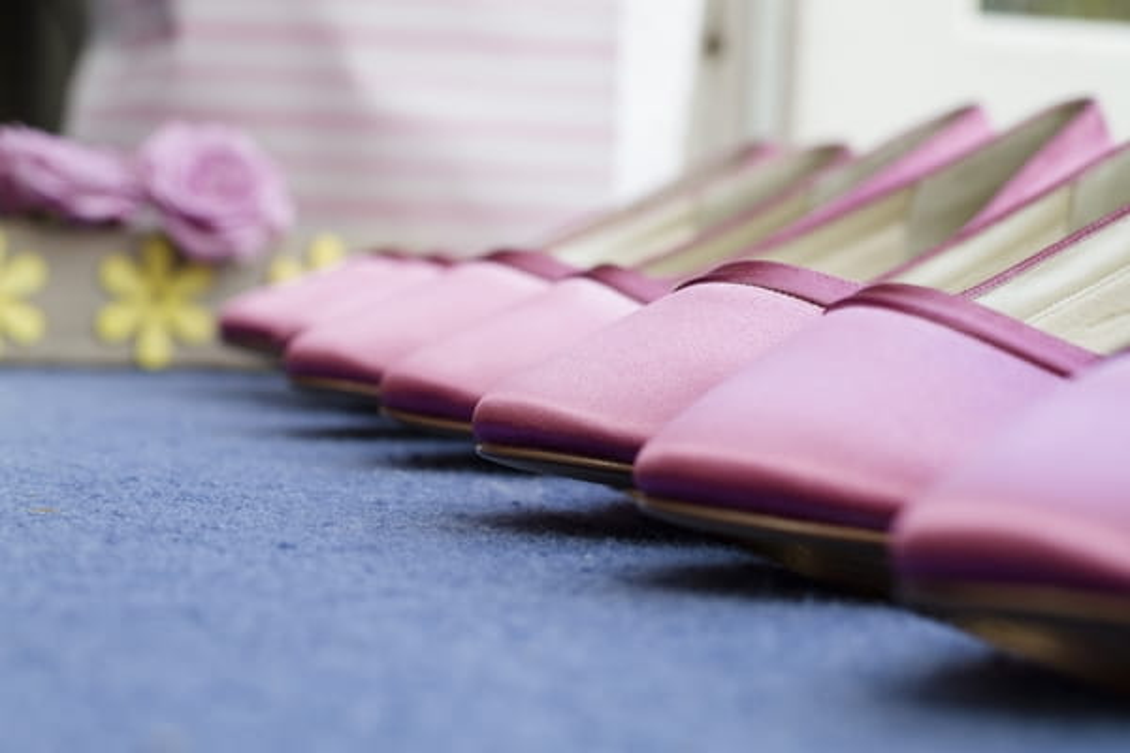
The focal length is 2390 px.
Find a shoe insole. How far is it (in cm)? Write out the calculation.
Position in the image: (784, 206)
Edges: (648, 273), (965, 115)
Size in the image = √((965 - 648)² + (273 - 115)²) = 354 px
Actual size ≈ 11.6 cm
Distance from the camera = focal length × actual size / size in the image = 2390 × 11.6 / 354 = 78.3 cm
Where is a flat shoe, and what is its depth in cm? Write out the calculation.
Position in the image: (786, 300)
Edges: (481, 447), (1102, 136)
Size in the image = √((1102 - 481)² + (447 - 136)²) = 695 px
Actual size ≈ 16.8 cm
Distance from the camera = focal length × actual size / size in the image = 2390 × 16.8 / 695 = 57.8 cm
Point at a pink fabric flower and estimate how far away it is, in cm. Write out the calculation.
Position in the image: (213, 191)
Edges: (149, 138), (272, 238)
Size in the image = √((272 - 149)² + (238 - 138)²) = 159 px
Actual size ≈ 6.9 cm
Distance from the camera = focal length × actual size / size in the image = 2390 × 6.9 / 159 = 103.7 cm
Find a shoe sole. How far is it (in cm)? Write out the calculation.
Position in the image: (790, 541)
Edges: (633, 497), (889, 569)
Size in the image = √((889 - 633)² + (569 - 497)²) = 266 px
Actual size ≈ 5.6 cm
Distance from the camera = focal length × actual size / size in the image = 2390 × 5.6 / 266 = 50.3 cm
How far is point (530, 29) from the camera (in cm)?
111.3
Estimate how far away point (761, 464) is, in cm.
49.6
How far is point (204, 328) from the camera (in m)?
1.066
